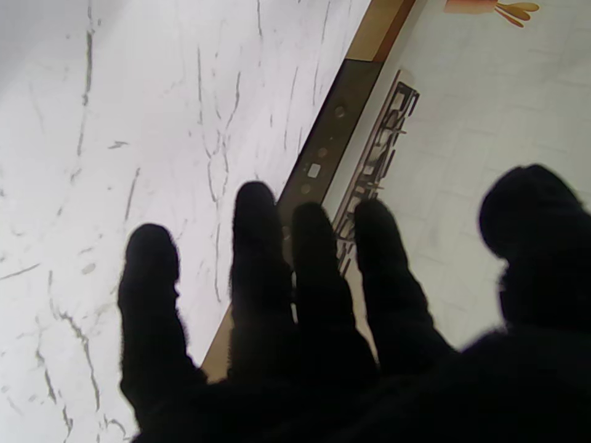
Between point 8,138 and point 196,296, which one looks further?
point 196,296

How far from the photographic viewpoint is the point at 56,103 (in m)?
0.173

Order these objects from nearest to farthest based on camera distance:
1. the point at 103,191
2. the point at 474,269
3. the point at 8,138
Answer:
the point at 8,138
the point at 103,191
the point at 474,269

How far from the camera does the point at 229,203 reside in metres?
0.402

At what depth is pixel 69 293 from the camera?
0.722 feet

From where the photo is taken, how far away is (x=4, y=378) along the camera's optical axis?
0.193m

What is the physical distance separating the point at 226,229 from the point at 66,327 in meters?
0.217

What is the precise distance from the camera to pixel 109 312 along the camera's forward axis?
26.4cm

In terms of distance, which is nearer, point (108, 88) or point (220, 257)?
point (108, 88)

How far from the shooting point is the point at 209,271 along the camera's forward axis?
416 mm

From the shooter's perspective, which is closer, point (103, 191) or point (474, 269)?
point (103, 191)

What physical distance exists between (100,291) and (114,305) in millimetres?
25

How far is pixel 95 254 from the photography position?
0.231 meters

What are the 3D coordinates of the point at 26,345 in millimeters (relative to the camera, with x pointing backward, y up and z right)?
(-201, -76, -165)

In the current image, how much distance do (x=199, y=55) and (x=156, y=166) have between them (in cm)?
9.6

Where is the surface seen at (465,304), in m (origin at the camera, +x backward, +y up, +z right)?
(-0.574, -0.143, 0.291)

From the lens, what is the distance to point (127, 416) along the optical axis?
342 millimetres

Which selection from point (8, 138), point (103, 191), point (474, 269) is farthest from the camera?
point (474, 269)

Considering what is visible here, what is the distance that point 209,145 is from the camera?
322 mm

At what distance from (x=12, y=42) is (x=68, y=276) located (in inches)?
5.37

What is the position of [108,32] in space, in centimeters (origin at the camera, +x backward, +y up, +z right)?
(-18.8, 10.7, -10.6)

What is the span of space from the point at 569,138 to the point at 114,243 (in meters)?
0.790

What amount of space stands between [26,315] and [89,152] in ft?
0.341
